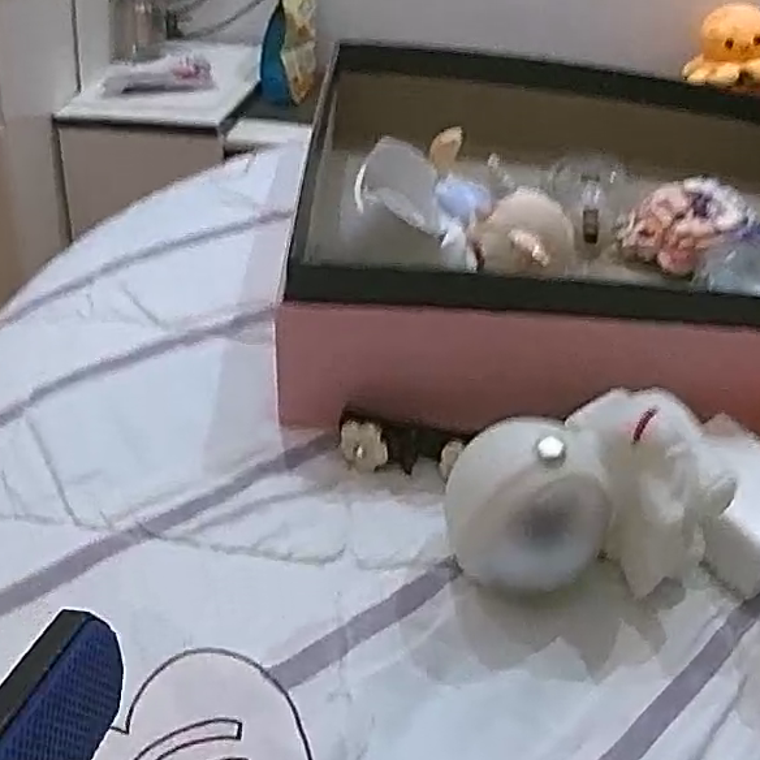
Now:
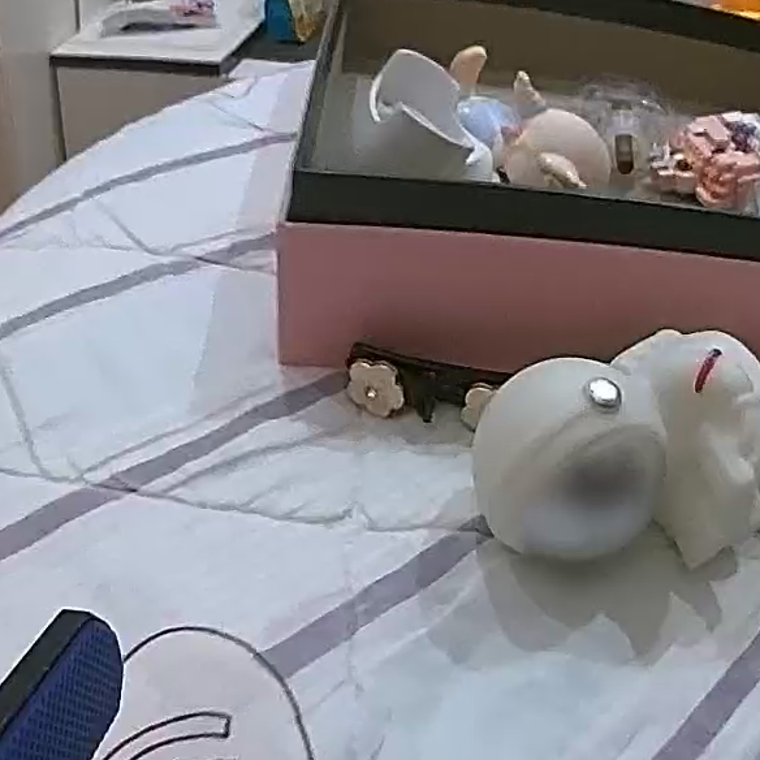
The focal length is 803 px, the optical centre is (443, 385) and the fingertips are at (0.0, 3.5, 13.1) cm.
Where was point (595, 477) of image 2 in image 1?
[543, 520]
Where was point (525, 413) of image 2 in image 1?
[485, 466]
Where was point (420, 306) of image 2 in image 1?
[402, 373]
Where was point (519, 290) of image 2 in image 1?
[489, 358]
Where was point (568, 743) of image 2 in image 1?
[527, 745]
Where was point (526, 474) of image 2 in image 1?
[487, 519]
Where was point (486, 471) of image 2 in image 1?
[455, 517]
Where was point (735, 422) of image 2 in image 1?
[668, 471]
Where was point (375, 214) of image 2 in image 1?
[361, 295]
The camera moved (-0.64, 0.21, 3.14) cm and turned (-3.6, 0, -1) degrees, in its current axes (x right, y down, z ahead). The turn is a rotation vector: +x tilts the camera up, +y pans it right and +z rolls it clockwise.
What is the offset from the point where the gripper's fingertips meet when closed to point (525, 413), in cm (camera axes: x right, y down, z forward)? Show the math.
Match in image 1: (485, 466)
Lens distortion: small
Corrected for the turn = (485, 466) rotated by (3.6, 0, 1) degrees = (484, 416)
Shift in x = 484 − 525 = -41 px
Pixels from centre = 484 − 443 = 41 px
Depth = (focal length × move right − pixels from centre × move ahead) ÷ shift = (803 × (-0.64) − 41 × 3.14) ÷ (-41) = (-513.92 − 128.74) ÷ (-41) = -642.66 ÷ (-41) = 15.7 cm
Right of the camera = (x − centre x) × depth ÷ focal length = (525 − 443) × 15.7 ÷ 803 = 1.6 cm
Down from the camera = (y − centre y) × depth ÷ focal length = (413 − 385) × 15.7 ÷ 803 = 0.5 cm
Offset = (right, down, depth) − fingertips = (1.6, 0.5, 15.7) − (0.0, 3.5, 13.1) = (1.6, -3.0, 2.6) cm
Between the fingers? no
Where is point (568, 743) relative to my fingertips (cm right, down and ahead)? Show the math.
Match in image 1: (527, 745)
Lens distortion: large, but it has little effect on this depth
Corrected for the turn = (527, 745) rotated by (3.6, 0, 1) degrees = (519, 687)
Shift in y = 687 − 743 = -56 px
Pixels from centre = 687 − 385 = 302 px
Depth = (focal length × move down − pixels from centre × move ahead) ÷ shift = (803 × 0.21 − 302 × 3.14) ÷ (-56) = (168.63 − 948.28) ÷ (-56) = -779.65 ÷ (-56) = 13.9 cm
Right of the camera ≈ 2.4 cm
Down from the camera ≈ 6.7 cm
Offset = (right, down, depth) − fingertips = (2.4, 6.7, 13.9) − (0.0, 3.5, 13.1) = (2.4, 3.2, 0.8) cm
Between the fingers? no
